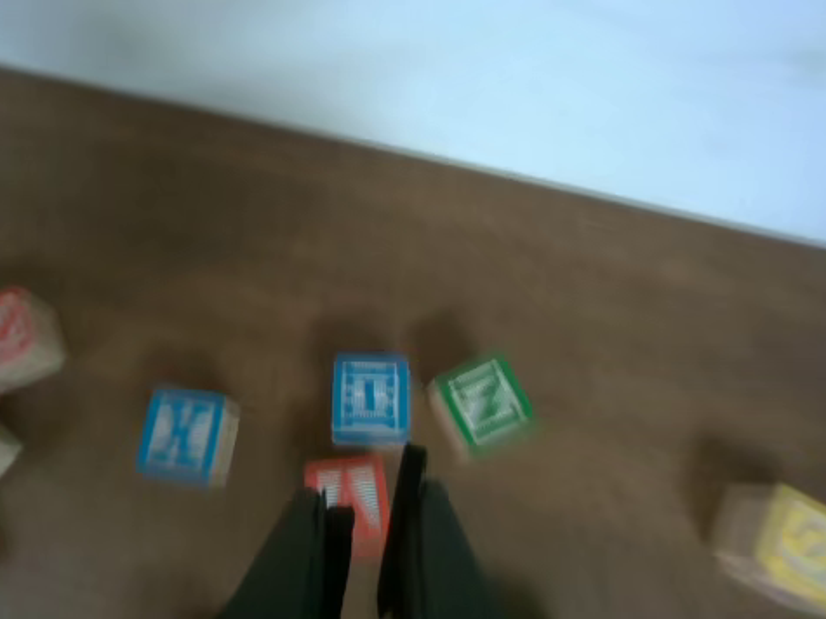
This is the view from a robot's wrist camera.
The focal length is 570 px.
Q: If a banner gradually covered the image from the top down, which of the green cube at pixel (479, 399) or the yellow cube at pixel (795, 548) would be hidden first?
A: The green cube
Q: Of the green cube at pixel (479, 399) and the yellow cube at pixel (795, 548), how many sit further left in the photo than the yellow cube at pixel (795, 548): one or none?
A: One
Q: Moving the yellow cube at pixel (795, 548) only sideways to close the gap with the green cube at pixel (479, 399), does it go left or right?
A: Left
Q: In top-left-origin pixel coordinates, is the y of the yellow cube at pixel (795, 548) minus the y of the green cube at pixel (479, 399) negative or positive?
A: Positive
